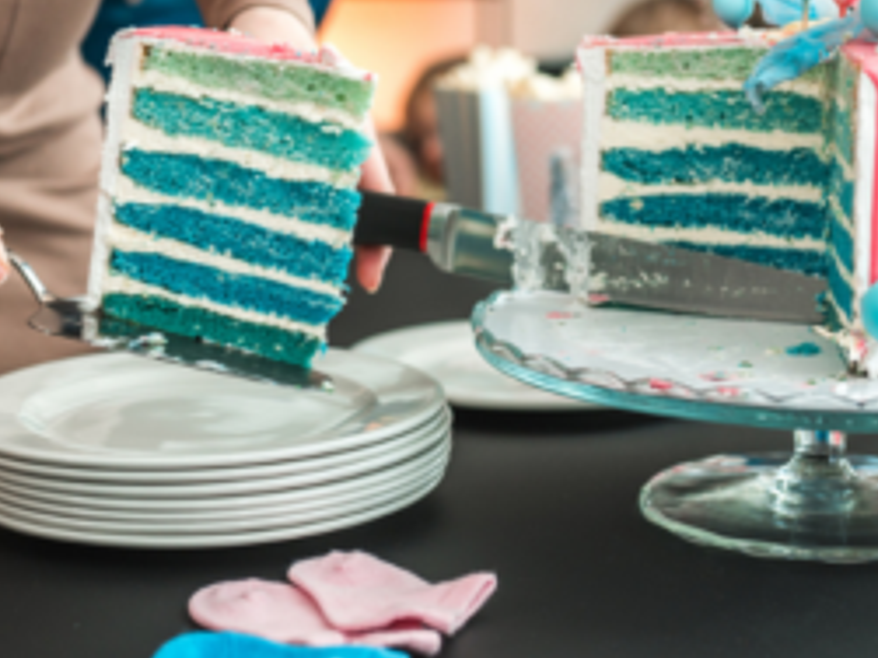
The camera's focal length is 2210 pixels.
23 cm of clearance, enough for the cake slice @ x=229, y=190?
yes
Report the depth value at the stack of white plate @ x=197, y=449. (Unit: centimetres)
89.9 cm
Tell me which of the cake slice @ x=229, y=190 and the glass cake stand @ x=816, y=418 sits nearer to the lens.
the glass cake stand
